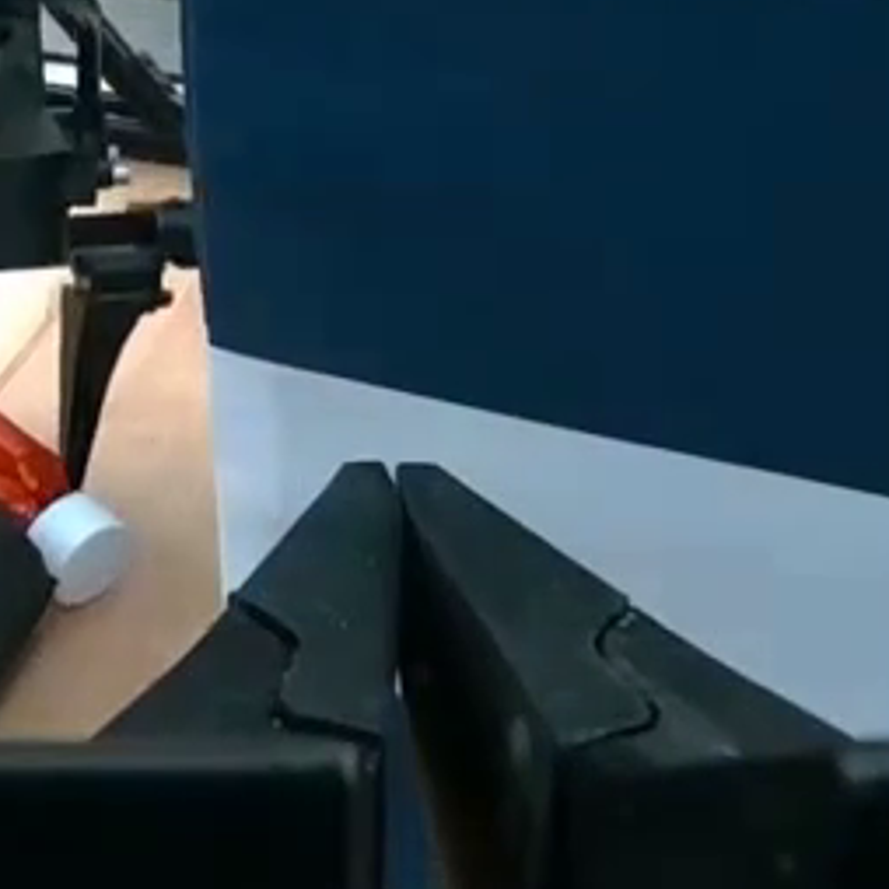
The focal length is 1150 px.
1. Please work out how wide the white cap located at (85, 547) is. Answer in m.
0.025
